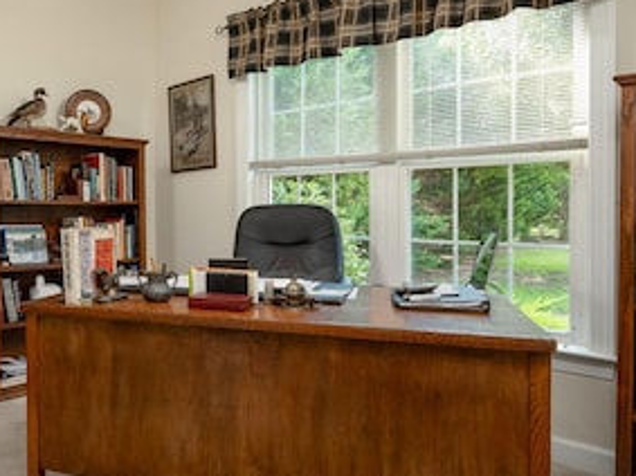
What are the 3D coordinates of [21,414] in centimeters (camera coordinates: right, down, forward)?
(-153, 92, 256)

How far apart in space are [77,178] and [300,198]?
1.39 meters

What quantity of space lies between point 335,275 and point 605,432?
1.16 meters

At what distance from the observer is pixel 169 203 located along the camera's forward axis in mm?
3824

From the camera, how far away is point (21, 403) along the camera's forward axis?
2729 mm

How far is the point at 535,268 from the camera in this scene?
8.93ft

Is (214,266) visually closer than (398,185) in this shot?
Yes

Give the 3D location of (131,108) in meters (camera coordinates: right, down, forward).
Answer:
(-1.36, -0.94, 3.72)

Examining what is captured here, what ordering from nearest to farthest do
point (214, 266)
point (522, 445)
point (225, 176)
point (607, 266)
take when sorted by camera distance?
point (522, 445), point (214, 266), point (607, 266), point (225, 176)

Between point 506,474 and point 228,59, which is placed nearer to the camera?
point 506,474

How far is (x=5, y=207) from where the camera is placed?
2.93 m

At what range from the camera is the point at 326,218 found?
270 centimetres

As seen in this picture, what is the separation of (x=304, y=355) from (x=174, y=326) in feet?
1.21

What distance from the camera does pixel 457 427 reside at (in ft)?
4.69

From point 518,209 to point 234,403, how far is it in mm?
1736

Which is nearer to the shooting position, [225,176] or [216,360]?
[216,360]

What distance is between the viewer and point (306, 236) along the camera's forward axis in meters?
2.73

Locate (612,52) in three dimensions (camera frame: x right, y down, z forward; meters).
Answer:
(1.06, -0.72, 2.46)

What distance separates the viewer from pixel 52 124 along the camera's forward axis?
3.24 m

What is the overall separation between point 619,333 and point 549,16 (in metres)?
1.33

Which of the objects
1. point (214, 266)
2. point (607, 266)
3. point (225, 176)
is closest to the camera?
point (214, 266)

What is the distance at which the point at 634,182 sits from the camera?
2156mm

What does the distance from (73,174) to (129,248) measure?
2.01 ft
